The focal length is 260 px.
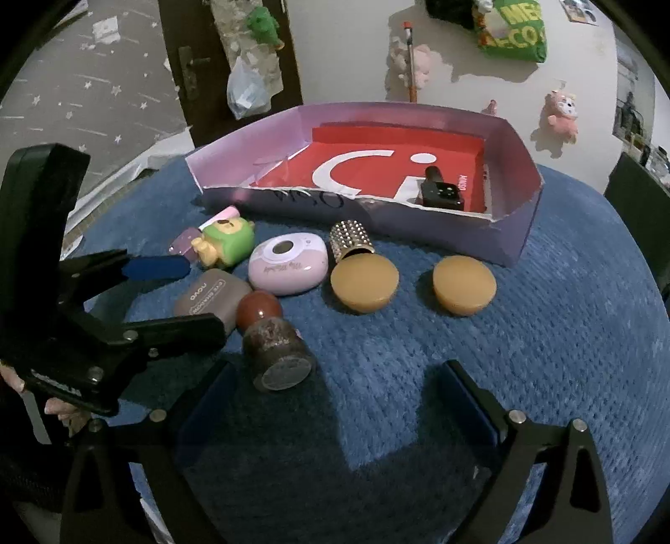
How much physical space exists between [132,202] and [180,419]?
53.4 cm

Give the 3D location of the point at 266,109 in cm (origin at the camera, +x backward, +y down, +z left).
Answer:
(-92.2, -81.8, 31.4)

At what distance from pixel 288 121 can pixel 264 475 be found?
421 mm

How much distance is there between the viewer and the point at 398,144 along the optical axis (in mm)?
305

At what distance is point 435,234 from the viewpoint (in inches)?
6.19

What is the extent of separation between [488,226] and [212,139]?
1109 mm

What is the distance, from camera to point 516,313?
126 millimetres

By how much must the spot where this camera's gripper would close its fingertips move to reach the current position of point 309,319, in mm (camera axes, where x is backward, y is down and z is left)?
(-16, -20, 16)

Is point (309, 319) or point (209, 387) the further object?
point (309, 319)

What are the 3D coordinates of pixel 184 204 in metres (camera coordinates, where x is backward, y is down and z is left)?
(-0.295, -0.118, 0.207)

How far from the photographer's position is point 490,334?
12.1 centimetres

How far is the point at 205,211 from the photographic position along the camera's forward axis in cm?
26.2

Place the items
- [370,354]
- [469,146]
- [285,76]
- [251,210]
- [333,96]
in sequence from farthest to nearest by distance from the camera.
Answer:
[333,96], [285,76], [469,146], [251,210], [370,354]

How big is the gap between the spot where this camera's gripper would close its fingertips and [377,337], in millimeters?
24

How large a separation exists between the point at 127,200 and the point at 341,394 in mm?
607

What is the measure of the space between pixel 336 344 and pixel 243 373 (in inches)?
2.08

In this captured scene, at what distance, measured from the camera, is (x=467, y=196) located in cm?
21.0

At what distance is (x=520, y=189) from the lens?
0.146m

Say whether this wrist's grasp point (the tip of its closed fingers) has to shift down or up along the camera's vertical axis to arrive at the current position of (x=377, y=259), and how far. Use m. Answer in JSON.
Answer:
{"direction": "up", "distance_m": 0.054}

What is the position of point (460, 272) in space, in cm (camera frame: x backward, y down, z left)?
(-13.2, -1.0, -7.0)

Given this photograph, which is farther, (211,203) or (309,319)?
(211,203)

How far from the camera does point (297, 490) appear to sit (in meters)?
0.085

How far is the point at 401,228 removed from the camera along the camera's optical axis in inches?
6.61

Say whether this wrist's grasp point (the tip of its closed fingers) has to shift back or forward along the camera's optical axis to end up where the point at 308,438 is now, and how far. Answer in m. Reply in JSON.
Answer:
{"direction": "back", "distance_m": 0.028}

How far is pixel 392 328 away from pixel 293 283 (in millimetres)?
61

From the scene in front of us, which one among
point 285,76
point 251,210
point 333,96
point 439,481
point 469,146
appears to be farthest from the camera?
point 333,96

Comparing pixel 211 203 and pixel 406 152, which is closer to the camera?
pixel 211 203
